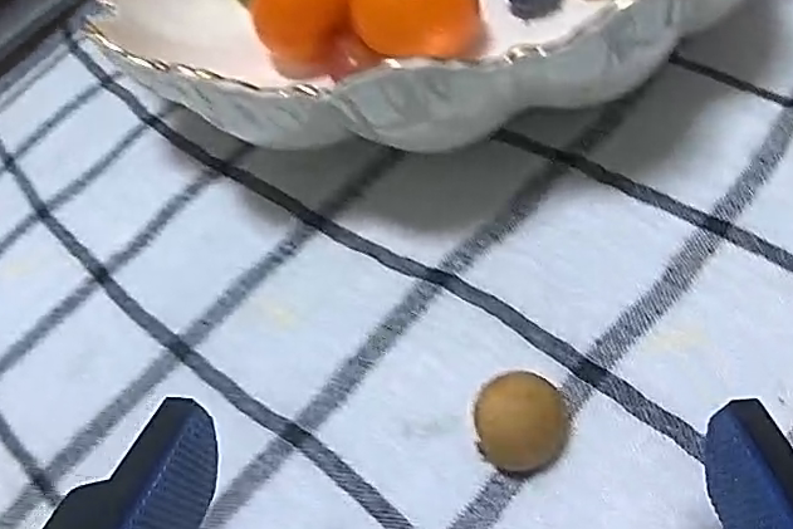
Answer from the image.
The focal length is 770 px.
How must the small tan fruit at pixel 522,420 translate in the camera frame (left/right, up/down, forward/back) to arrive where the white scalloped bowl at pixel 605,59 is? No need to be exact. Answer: 2 cm to the right / 9 cm up / 3 cm forward
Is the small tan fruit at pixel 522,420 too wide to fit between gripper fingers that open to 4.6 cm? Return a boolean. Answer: false
